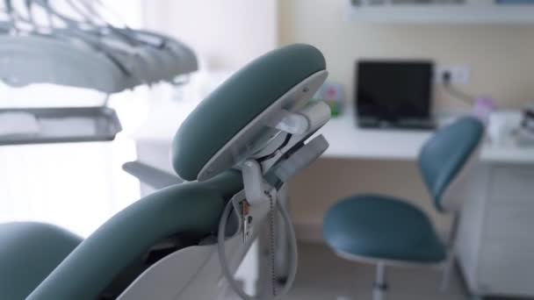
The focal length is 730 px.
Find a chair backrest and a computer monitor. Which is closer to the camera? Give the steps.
Chair backrest: at (450, 160), depth ≈ 261.3 cm
Computer monitor: at (394, 93), depth ≈ 327.1 cm
Compare the depths: 261.3 < 327.1
Closer: chair backrest
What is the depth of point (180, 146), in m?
1.546
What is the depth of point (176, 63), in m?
2.043
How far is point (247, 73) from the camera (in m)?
1.541
